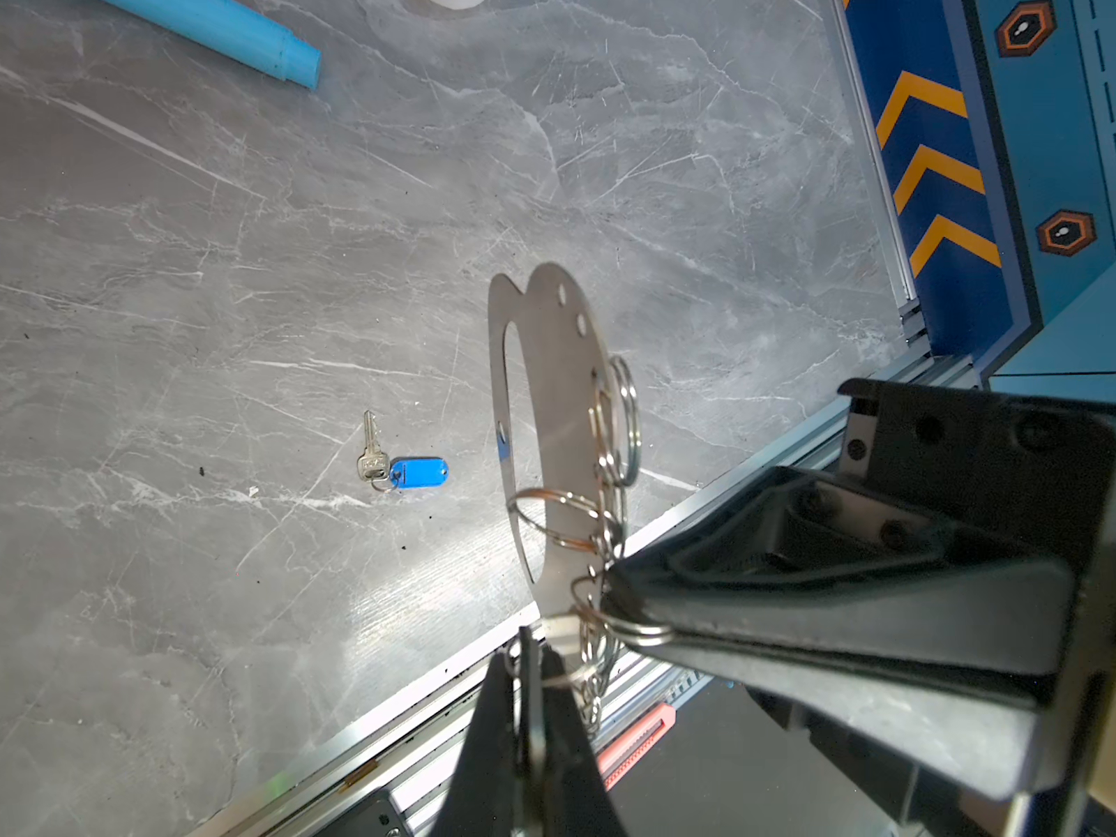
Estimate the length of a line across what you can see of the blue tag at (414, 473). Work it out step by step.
Physical size ≈ 4.7 cm
Edges: (390, 473), (448, 473)
Size in pixels = 448 - 390 = 58 px
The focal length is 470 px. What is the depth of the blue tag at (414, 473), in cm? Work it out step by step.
Depth = focal length × physical size / size in pixels = 470 × 4.7 / 58 = 38.1 cm
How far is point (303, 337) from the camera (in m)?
0.36
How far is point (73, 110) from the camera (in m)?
0.32
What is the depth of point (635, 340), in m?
0.46
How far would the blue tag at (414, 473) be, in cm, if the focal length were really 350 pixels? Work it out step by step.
Depth = focal length × physical size / size in pixels = 350 × 4.7 / 58 = 28.4 cm
